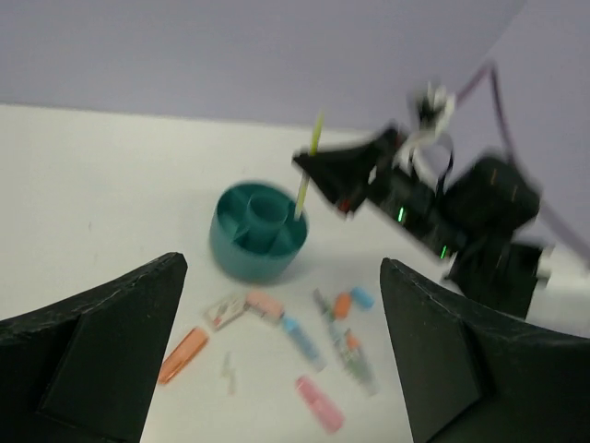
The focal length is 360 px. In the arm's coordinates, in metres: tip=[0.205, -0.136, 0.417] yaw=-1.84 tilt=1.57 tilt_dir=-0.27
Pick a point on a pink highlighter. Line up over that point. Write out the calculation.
Pink highlighter: at (324, 410)
Where the gripper would land: (168, 430)
Gap right in the picture: about 0.206 m
Gap up in the picture: about 0.037 m
Picture right, in the arm's axes = (cos(yaw), sin(yaw)) = (cos(-1.84), sin(-1.84)) = (-0.266, -0.964)
Picture up, in the arm's axes = (-sin(yaw), cos(yaw)) = (0.964, -0.266)
Move = gap right * picture right + gap up * picture up = 0.206 * (-0.266, -0.964) + 0.037 * (0.964, -0.266) = (-0.019, -0.208) m
New position = tip + move = (0.205, -0.136) + (-0.019, -0.208) = (0.186, -0.344) m
Length of the move = sqrt((-0.019)^2 + (-0.208)^2) = 0.209 m
Lined up before the move (within 0.02 m)? 0.209 >= 0.02, so no
